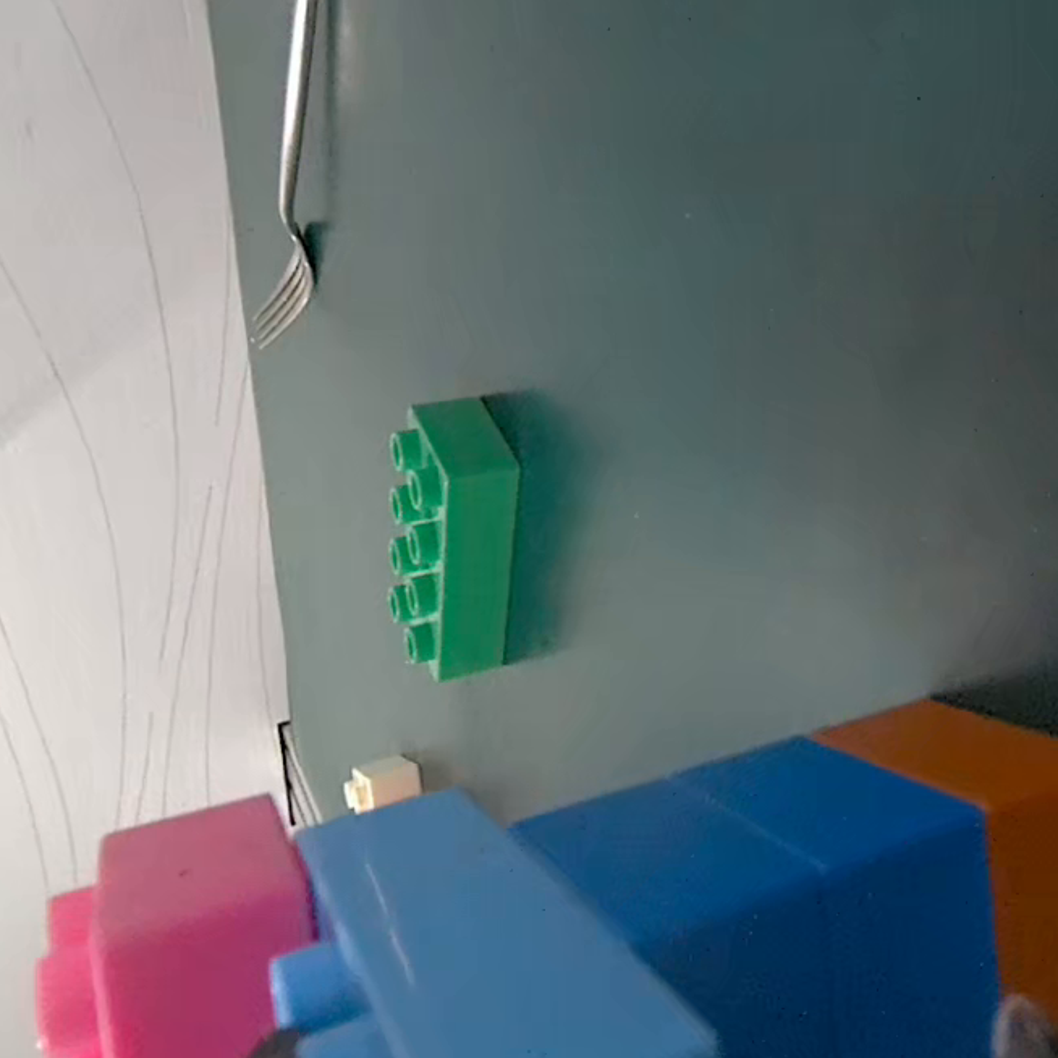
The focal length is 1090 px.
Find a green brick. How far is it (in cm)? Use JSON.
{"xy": [453, 461], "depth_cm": 26.2}
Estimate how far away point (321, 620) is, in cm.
57.8
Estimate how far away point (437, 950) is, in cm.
8.8
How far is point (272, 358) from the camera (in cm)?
59.7
